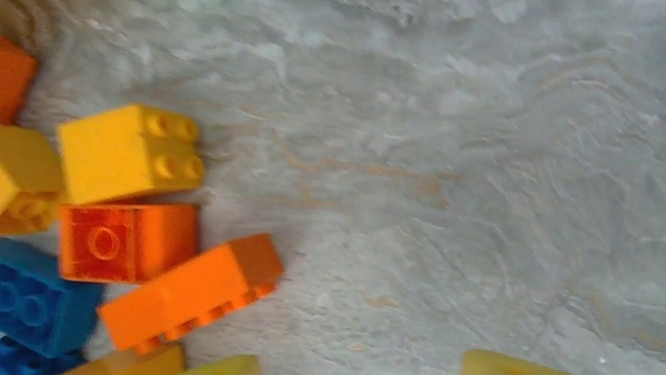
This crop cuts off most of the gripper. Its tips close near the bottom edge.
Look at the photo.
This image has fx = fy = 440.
How far off is the yellow brick @ 134,150 from the hand's fingertips? Reply in plain English.
The separation between the fingertips and the yellow brick @ 134,150 measures 0.119 m.
Sideways, where's the blue brick @ 48,311 compared to the fingertips? Reply in plain English.
Taken left-right from the claw, the blue brick @ 48,311 is located 0.133 m to the left.
By how much should the gripper move forward to bring its tips level with the blue brick @ 48,311? Reply in plain English.
Along where the gripper points, the separation between its tips and the blue brick @ 48,311 is 0.079 m.
